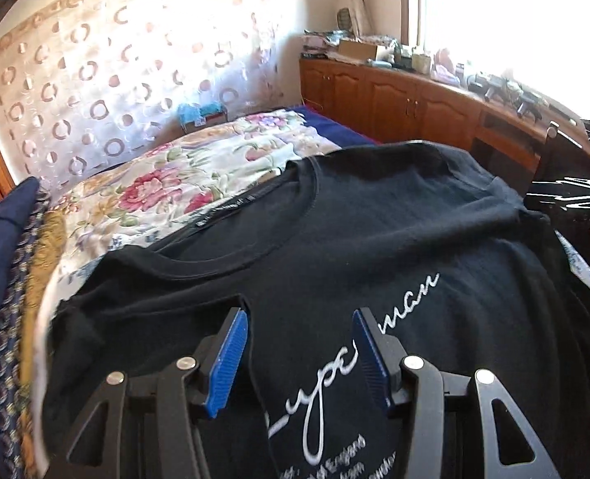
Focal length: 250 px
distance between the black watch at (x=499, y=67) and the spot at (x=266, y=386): Not in this picture.
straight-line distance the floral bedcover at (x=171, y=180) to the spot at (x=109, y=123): 44 in.
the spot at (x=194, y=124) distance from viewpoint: 59 in.
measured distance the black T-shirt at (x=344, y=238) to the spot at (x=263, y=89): 78 in.
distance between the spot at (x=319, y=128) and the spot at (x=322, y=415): 44 in.
